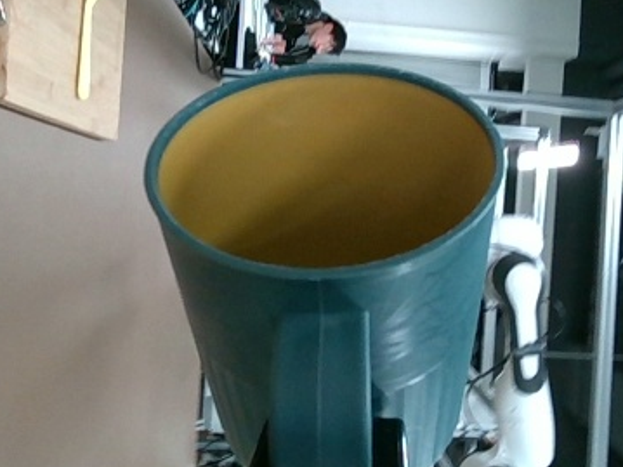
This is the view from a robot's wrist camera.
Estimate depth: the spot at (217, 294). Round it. 13 cm
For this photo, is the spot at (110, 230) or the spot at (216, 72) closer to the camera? the spot at (110, 230)
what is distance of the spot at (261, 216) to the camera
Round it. 19 cm
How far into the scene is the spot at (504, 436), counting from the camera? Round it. 119 cm
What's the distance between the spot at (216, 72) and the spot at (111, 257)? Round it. 93 cm
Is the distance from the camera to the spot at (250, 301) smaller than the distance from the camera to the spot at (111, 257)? yep
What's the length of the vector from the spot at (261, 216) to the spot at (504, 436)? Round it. 113 cm
